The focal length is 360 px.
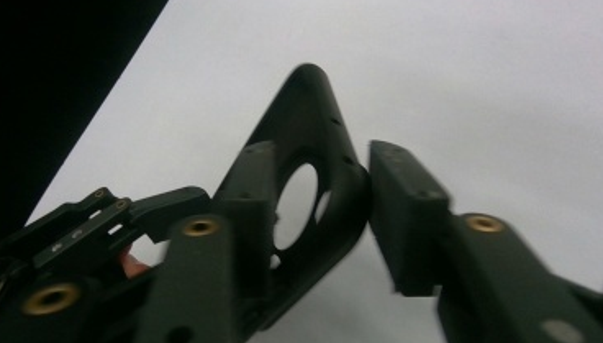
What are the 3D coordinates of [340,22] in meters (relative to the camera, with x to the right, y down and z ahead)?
(0.030, -0.118, 0.284)

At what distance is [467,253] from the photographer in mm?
65

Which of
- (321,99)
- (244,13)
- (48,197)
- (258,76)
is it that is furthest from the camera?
(48,197)

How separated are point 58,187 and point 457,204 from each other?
1.452ft

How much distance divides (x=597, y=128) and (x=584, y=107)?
1.3 centimetres

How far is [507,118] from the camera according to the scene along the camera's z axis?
0.19 m

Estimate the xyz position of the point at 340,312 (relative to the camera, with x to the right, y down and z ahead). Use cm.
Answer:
(2.1, 7.9, 19.6)

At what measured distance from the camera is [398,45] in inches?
9.68

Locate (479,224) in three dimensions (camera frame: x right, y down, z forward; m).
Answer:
(0.037, 0.011, 0.074)

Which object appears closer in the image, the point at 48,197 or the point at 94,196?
the point at 94,196

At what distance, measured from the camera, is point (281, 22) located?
0.32 metres

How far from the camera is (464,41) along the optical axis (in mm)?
222

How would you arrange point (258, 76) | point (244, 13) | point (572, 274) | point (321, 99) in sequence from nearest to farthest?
point (321, 99) → point (572, 274) → point (258, 76) → point (244, 13)

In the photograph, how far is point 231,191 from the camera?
8.1 centimetres

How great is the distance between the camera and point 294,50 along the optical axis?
0.30 meters

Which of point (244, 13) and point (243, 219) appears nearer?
point (243, 219)

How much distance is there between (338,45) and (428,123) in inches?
4.07

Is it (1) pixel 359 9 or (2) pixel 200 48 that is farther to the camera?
(2) pixel 200 48

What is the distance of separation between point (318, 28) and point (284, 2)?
2.40 inches

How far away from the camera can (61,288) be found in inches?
2.48

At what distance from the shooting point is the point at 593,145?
167 mm

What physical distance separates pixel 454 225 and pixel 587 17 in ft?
0.63

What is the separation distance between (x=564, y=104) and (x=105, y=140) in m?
0.42
